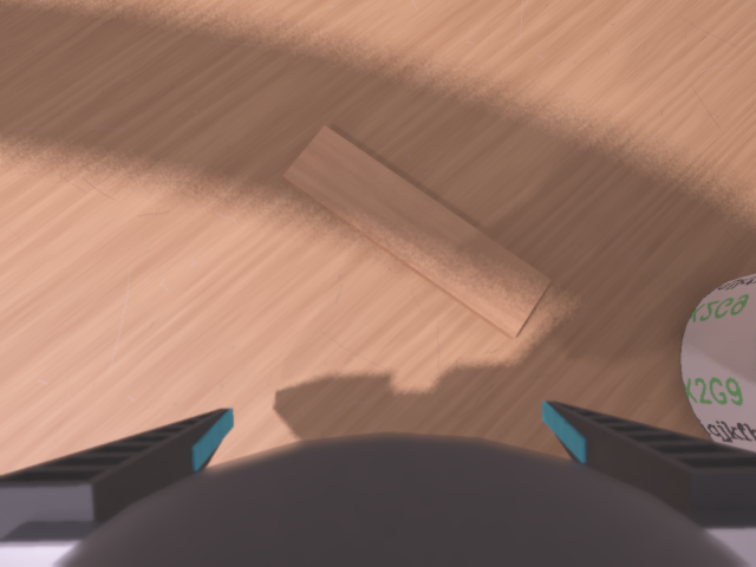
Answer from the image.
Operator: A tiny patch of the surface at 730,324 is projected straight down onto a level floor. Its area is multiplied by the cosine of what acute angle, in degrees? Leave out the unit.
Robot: 90
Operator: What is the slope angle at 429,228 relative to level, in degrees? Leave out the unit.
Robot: 0
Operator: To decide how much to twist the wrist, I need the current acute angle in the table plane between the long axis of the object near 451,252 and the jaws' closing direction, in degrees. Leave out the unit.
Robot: 37
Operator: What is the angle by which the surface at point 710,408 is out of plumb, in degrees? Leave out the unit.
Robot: 0
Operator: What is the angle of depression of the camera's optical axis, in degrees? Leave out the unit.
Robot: 78
